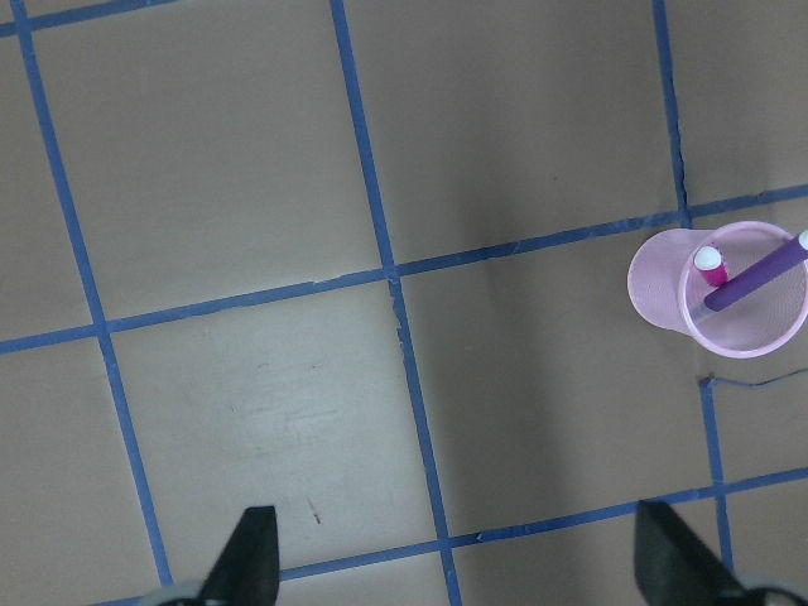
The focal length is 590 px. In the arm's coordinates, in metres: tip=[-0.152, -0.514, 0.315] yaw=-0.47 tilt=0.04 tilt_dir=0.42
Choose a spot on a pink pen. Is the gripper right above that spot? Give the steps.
Pink pen: pixel (708, 261)
Going straight down, the gripper lands at: (415, 343)
Offset right in the picture ≈ 0.180 m
Offset up in the picture ≈ 0.065 m
Picture right, in the arm's axes = (cos(yaw), sin(yaw)) = (cos(-0.47), sin(-0.47)) = (0.892, -0.453)
Picture up, in the arm's axes = (-sin(yaw), cos(yaw)) = (0.453, 0.892)
Move = offset right × picture right + offset up × picture up = 0.180 × (0.892, -0.453) + 0.065 × (0.453, 0.892) = (0.190, -0.024) m
Target = tip + move = (-0.152, -0.514) + (0.190, -0.024) = (0.038, -0.538) m
Length of the move = √(0.190² + (-0.024)²) = 0.192 m
Lined up (within 0.02 m)? 0.192 ≥ 0.02, so no
